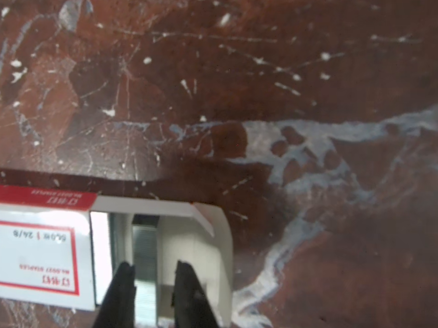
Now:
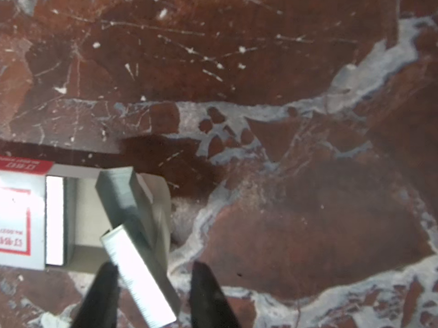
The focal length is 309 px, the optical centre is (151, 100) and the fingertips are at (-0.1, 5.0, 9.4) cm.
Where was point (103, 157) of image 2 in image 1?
[158, 185]
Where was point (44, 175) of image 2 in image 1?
[88, 210]
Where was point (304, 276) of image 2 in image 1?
[406, 324]
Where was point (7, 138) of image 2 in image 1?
[54, 166]
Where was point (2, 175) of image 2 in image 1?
[44, 212]
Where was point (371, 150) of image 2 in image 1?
out of view
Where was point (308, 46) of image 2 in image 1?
[414, 47]
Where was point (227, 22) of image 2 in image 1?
[306, 24]
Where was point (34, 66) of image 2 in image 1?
[79, 87]
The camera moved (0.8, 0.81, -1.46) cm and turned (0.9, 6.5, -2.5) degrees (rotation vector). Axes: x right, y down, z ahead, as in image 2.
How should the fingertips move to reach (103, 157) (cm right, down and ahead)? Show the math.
In image 1: (158, 185)
Lens distortion: small
Without the rotation = (158, 185) rotated by (-0.9, -6.5, 2.5) degrees = (119, 190)
Shift in y = 190 - 157 = 33 px
Pixels from centre = 190 - 100 = 90 px
Depth = (focal length * move down - pixels from centre * move ahead) / shift = (309 * 0.81 - 90 * (-1.46)) / 33 = (250.29 - (-131.4)) / 33 = 381.69 / 33 = 11.6 cm
Right of the camera = (x - centre x) * depth / focal length = (103 - 151) * 11.6 / 309 = -1.8 cm
Down from the camera = (y - centre y) * depth / focal length = (157 - 100) * 11.6 / 309 = 2.1 cm
From the fingertips = (right, down, depth) - fingertips = (-1.8, 2.1, 11.6) - (-0.1, 5.0, 9.4) = (-1.7, -2.9, 2.2) cm
If I closed now, would that point be between the fingertips? no
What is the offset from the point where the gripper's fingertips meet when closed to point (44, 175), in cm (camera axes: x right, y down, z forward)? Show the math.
In image 1: (88, 210)
Lens distortion: small
Without the rotation = (88, 210) rotated by (-0.9, -6.5, 2.5) degrees = (45, 215)
Shift in y = 215 - 175 = 40 px
Pixels from centre = 215 - 100 = 115 px
Depth = (focal length * move down - pixels from centre * move ahead) / shift = (309 * 0.81 - 115 * (-1.46)) / 40 = (250.29 - (-167.9)) / 40 = 418.19 / 40 = 10.5 cm
Right of the camera ≈ -3.6 cm
Down from the camera ≈ 2.3 cm
From the fingertips = (right, down, depth) - fingertips = (-3.6, 2.3, 10.5) - (-0.1, 5.0, 9.4) = (-3.5, -2.7, 1.1) cm
If I closed now, would that point be between the fingertips? no
